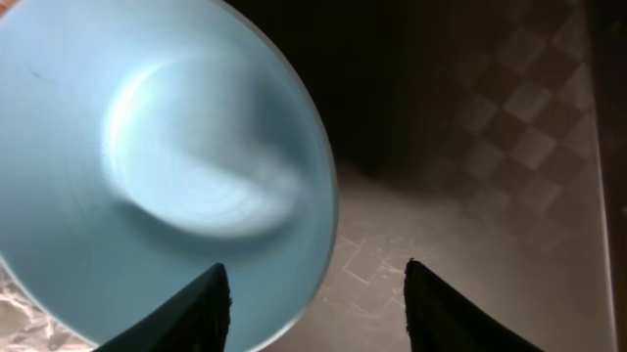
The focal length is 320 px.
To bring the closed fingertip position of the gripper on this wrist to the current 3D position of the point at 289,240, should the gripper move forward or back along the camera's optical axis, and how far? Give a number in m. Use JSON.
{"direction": "forward", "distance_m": 0.035}

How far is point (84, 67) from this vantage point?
11.5 cm

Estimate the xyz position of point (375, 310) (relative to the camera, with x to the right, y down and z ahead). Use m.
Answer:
(0.029, 0.062, 0.143)

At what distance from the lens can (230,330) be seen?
10.9cm

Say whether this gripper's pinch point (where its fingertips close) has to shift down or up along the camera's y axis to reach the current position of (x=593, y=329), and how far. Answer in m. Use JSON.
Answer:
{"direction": "down", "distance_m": 0.028}

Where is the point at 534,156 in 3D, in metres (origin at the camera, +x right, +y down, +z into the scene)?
(0.084, -0.007, 0.118)

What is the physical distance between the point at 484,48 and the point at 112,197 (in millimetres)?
158

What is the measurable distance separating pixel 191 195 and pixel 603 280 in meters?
0.171

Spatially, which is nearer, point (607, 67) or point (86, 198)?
point (607, 67)

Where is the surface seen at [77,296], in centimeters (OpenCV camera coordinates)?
(-8.3, 4.4, 11.2)

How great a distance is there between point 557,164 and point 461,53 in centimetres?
5.5

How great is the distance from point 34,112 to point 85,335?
8.0cm

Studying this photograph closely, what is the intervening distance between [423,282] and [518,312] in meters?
0.087

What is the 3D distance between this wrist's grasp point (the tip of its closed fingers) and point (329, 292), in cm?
5.5

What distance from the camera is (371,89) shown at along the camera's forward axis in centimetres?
12.2

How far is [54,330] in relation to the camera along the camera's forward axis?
13.0 centimetres

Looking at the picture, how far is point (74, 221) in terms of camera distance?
0.405 feet

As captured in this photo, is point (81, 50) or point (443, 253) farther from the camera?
point (443, 253)

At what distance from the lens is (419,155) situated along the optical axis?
12.4 cm

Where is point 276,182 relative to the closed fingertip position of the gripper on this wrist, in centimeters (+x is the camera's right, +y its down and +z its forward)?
(-1.4, -3.2, 3.5)

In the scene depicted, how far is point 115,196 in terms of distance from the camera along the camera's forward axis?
135mm

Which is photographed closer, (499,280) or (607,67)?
(607,67)

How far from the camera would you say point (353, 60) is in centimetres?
12.0

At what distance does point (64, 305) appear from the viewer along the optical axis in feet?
0.357

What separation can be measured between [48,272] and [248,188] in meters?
0.077
